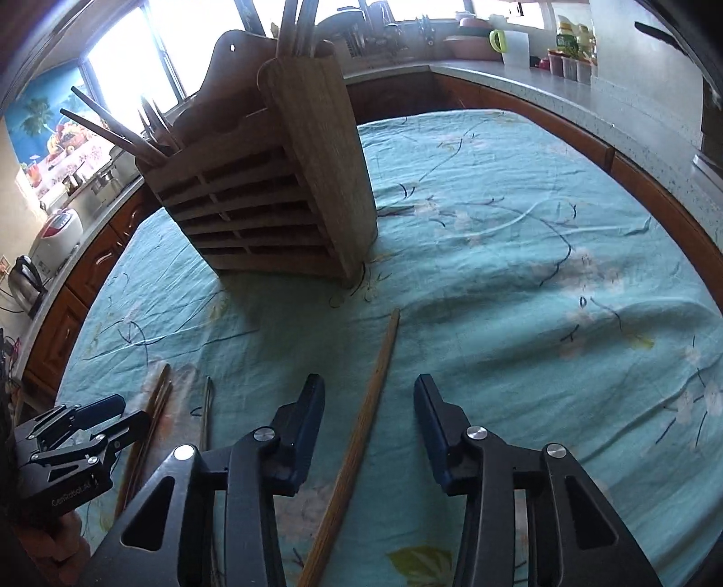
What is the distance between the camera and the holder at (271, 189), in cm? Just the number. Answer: 12.8
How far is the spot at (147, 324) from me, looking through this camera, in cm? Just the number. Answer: 21.3
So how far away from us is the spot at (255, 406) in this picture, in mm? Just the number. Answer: 139
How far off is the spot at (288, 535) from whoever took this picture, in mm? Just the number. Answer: 93
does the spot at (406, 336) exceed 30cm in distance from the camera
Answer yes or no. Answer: no
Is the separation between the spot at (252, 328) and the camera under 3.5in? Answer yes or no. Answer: no
